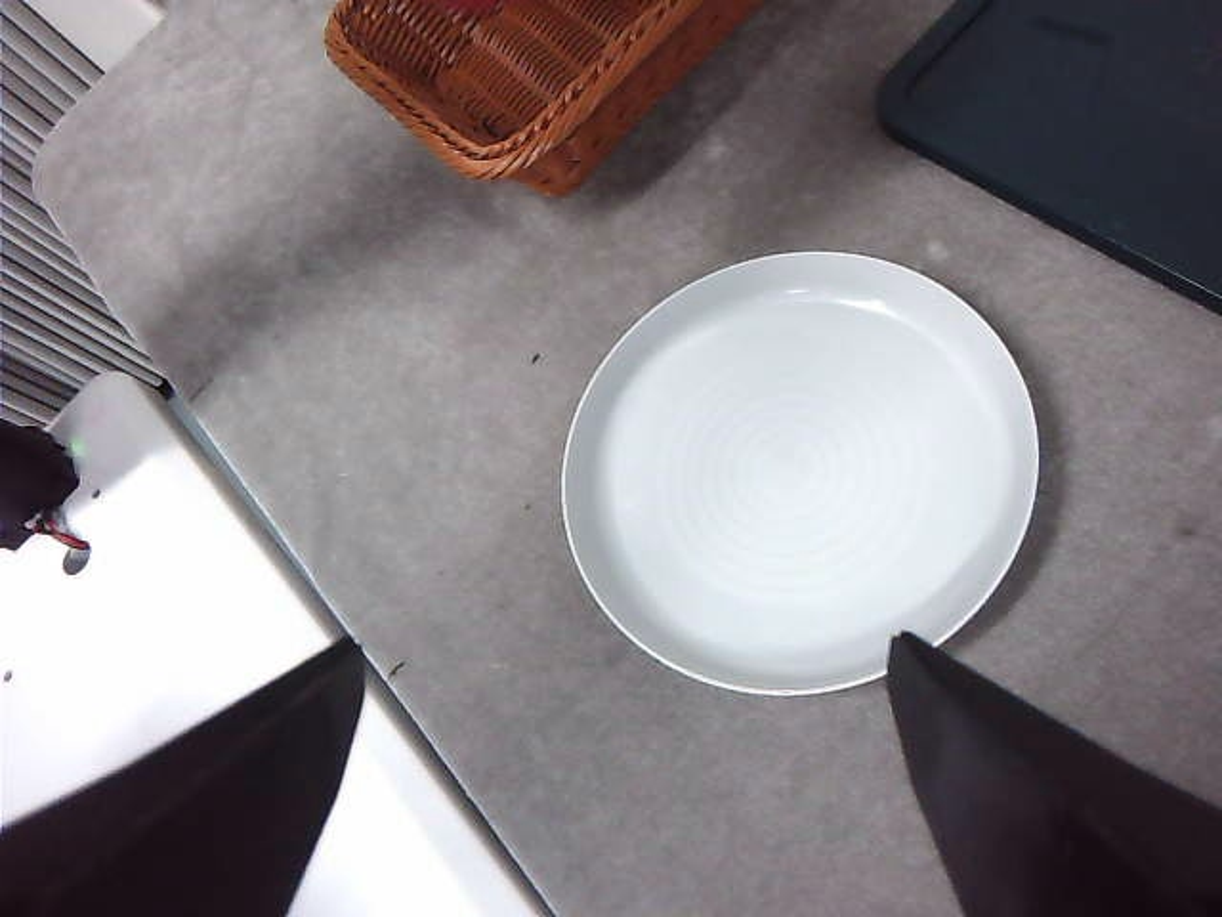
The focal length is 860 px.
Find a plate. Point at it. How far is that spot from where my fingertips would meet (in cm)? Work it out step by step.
Where the fingertips would meet: pixel (633, 662), depth ≈ 12.3 cm
Plate: pixel (799, 472), depth ≈ 34.9 cm
Forward = object depth - fingertip depth = 34.9 - 12.3 = 22.6 cm
Right of the fingertips ≈ 6.9 cm
Down from the fingertips ≈ -2.3 cm
Distance = √(forward² + right² + down²) = √(22.6² + 6.9² + (-2.3)²) = 23.7 cm
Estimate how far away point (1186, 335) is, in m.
0.32
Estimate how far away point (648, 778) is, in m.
0.33
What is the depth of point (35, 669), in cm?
46.1
